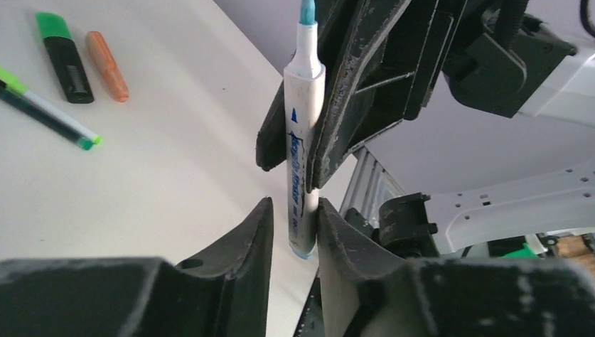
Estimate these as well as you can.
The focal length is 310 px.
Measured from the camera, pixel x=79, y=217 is 26 centimetres away.
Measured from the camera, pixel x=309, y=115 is 10 centimetres away.
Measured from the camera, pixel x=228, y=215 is 37 centimetres away.
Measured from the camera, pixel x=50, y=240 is 24 centimetres away.
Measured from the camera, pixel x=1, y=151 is 25 centimetres away.
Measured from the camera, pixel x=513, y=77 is 20 centimetres away.
